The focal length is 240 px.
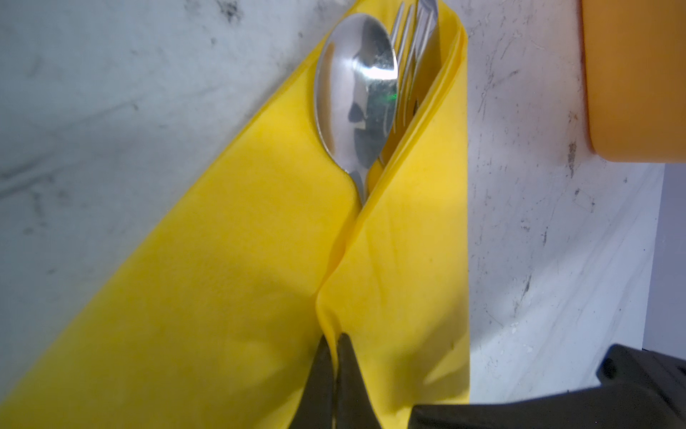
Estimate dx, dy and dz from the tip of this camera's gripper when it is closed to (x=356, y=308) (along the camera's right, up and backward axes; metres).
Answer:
(0.009, 0.014, -0.004)

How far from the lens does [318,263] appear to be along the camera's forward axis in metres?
0.091

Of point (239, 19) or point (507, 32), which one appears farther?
point (507, 32)

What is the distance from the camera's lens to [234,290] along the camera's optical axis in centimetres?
7.7

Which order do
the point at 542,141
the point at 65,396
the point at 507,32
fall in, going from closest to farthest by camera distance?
the point at 65,396 → the point at 507,32 → the point at 542,141

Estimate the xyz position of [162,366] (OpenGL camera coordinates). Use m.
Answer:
(-0.050, -0.042, -0.069)

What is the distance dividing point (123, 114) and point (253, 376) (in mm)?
83

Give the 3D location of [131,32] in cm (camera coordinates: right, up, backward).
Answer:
(-5.2, 4.3, -6.1)

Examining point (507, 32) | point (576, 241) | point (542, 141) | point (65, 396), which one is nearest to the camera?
point (65, 396)

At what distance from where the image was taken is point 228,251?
0.246ft

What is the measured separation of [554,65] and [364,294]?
0.666 ft

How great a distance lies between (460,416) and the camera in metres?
0.088

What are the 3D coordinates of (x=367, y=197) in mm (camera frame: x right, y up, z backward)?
(12, 5, -97)

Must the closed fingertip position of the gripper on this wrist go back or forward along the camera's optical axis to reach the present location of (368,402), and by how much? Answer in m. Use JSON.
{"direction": "back", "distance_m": 0.031}

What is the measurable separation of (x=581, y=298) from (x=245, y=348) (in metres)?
0.316

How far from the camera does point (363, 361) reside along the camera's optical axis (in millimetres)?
101

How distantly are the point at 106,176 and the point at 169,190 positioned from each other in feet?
0.045

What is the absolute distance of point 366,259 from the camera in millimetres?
99

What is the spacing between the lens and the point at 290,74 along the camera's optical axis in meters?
0.082

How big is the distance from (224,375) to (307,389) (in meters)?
0.030

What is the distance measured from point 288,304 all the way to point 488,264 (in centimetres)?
13.1

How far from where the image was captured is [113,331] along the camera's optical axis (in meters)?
0.063

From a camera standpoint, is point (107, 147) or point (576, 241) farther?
point (576, 241)

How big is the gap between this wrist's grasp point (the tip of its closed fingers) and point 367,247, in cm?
4.0

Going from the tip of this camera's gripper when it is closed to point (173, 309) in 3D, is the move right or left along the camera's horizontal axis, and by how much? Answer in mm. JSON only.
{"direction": "left", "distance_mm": 46}

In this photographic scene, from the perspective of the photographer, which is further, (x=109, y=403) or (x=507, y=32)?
(x=507, y=32)

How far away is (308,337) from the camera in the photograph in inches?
3.61
